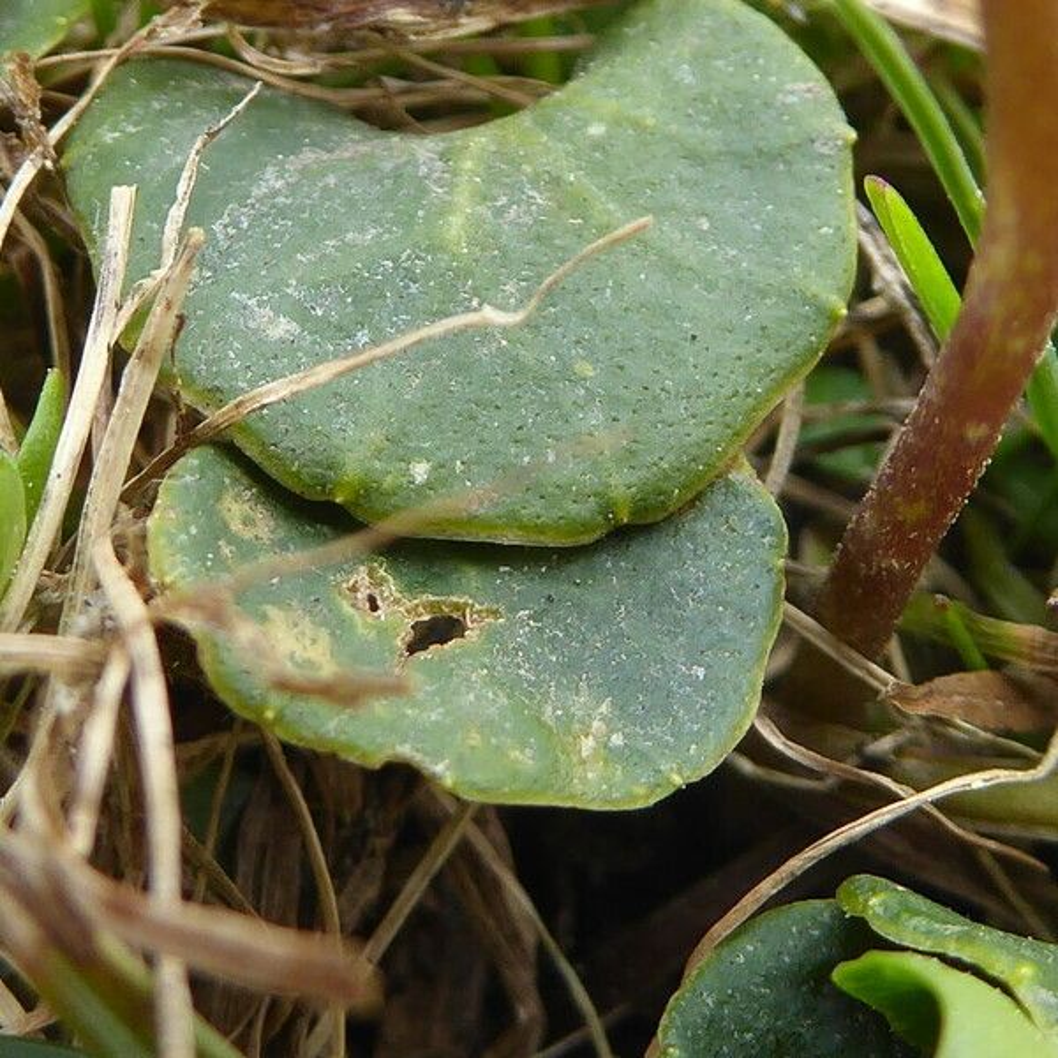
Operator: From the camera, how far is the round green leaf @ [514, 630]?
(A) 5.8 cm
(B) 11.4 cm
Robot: A
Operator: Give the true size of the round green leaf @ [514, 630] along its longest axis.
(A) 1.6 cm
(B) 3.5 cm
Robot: A
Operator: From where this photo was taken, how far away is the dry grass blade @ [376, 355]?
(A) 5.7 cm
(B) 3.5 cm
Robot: A
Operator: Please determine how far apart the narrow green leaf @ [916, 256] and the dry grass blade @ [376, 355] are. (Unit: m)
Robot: 0.017 m.
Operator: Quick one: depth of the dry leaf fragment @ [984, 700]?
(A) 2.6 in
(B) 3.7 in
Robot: A
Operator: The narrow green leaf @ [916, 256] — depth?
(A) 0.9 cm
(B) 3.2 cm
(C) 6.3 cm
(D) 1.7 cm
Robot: C
